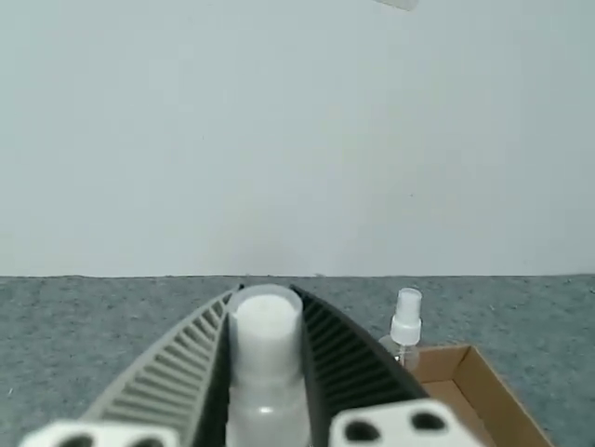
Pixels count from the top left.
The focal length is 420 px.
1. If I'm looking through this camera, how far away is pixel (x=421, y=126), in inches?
I'd estimate 22.6 in.
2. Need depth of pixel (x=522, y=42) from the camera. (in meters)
0.534 m from the camera.
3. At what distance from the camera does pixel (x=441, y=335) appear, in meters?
Approximately 0.541 m.
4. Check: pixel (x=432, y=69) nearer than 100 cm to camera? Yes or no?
Yes
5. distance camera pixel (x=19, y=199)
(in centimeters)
52.2 cm, roughly.
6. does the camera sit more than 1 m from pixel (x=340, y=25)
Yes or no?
No
